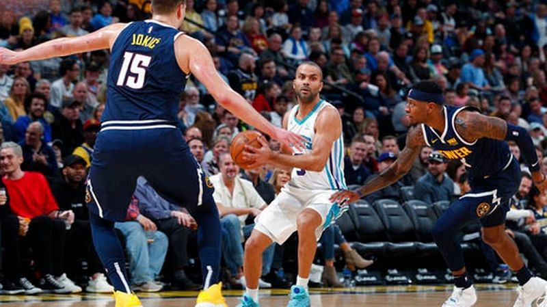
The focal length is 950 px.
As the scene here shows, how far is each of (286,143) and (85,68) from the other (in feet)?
30.1

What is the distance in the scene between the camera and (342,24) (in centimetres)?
2050

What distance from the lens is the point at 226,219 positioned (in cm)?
1148

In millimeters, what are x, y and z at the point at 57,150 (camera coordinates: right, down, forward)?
(-2837, -45, 12508)

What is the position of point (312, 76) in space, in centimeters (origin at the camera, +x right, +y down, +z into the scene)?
(34, -67, 829)

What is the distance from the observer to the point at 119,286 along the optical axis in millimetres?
6242

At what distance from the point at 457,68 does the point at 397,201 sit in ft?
22.2

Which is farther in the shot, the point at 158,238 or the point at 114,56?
the point at 158,238

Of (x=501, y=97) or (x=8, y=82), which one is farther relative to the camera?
(x=501, y=97)

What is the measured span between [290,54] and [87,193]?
480 inches

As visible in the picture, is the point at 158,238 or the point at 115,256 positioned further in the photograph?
the point at 158,238

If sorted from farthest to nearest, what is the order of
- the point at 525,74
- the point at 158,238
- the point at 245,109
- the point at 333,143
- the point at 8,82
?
the point at 525,74, the point at 8,82, the point at 158,238, the point at 333,143, the point at 245,109

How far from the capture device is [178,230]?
11.4 metres

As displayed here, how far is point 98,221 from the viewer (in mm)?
6398

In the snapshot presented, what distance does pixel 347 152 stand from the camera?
592 inches

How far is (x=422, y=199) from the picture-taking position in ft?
46.9

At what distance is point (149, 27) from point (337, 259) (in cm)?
744

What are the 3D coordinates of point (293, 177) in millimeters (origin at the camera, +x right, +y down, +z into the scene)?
(176, 209, 8312)

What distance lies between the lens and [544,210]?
47.0 ft

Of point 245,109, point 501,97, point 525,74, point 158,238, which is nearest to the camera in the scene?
point 245,109

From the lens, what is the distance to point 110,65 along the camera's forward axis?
6.23 metres

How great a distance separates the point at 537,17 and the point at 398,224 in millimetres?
11935

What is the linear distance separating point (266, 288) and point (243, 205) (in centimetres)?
108
